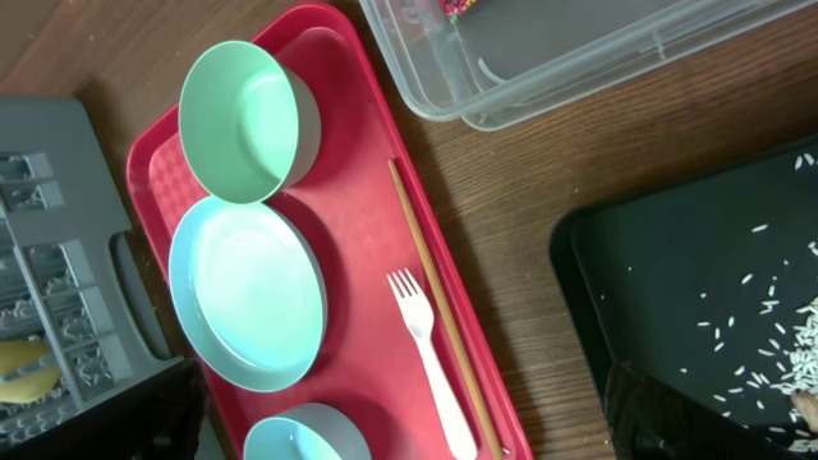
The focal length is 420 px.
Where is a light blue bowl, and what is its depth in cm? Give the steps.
Position in the image: (322, 428)
Edge pixels: (249, 431), (358, 431)
Size in pixels = 358 - 249 = 109 px
True size ~ 9.5 cm
Depth = focal length * true size / size in pixels = 420 * 9.5 / 109 = 36.6 cm
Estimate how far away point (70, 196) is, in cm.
42.1
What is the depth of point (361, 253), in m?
0.33
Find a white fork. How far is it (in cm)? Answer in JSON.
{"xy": [413, 302], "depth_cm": 31.3}
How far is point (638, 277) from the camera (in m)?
0.25
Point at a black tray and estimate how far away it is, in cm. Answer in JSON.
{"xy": [662, 247], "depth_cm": 24.4}
